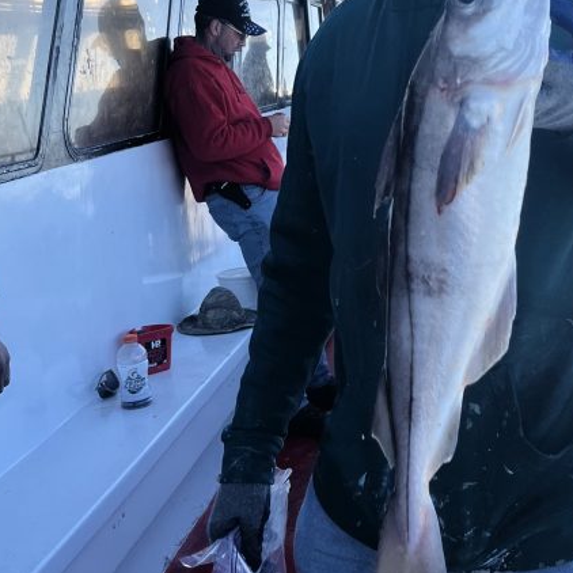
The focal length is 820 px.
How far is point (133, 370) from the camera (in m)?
3.848
